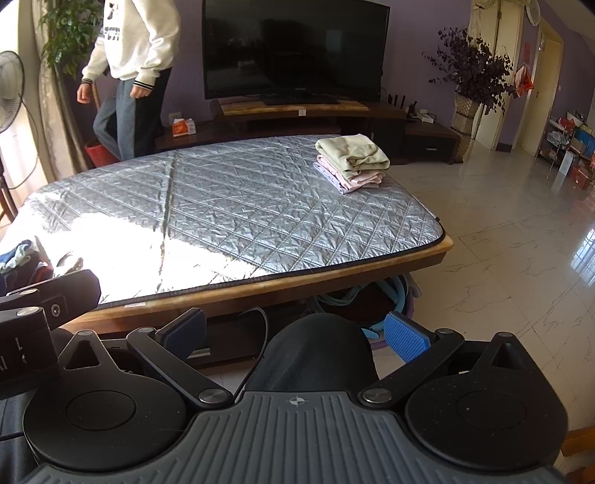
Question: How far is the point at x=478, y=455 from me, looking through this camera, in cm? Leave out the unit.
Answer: 3.2

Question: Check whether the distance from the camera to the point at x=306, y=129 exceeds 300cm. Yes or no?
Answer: No.

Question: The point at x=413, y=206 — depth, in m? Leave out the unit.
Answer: 0.675

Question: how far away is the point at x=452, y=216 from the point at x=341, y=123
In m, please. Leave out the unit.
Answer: 0.851

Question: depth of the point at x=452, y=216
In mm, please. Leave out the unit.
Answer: 1375

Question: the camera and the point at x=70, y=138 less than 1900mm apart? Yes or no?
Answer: Yes.

